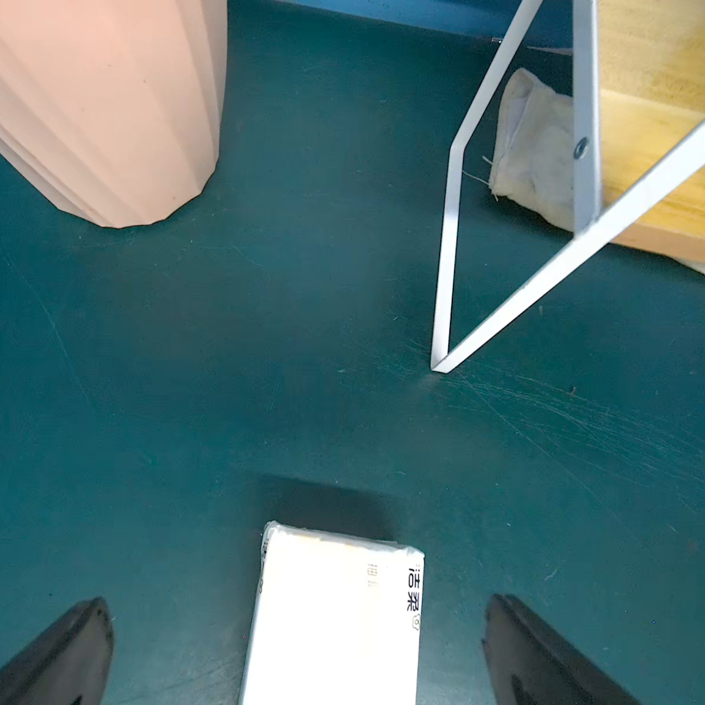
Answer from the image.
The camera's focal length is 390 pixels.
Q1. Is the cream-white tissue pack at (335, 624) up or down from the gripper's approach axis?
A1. Down.

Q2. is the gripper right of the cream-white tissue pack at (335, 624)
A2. No.

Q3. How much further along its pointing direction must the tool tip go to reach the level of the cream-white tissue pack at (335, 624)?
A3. 2.6in.

